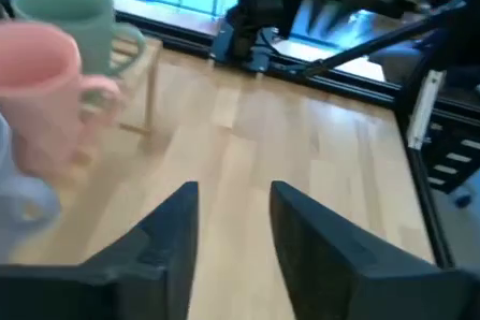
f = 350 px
The axial distance from the jaws to the green mug at column 72, row 4 is 26 centimetres.
Relative to the gripper, the pink mug at column 10, row 59 is on the left.
Along its own axes, the gripper should go toward the green mug at column 72, row 4 by 14 centimetres left and 6 centimetres up.
The estimated depth of the pink mug at column 10, row 59 from the camera is 27 centimetres.
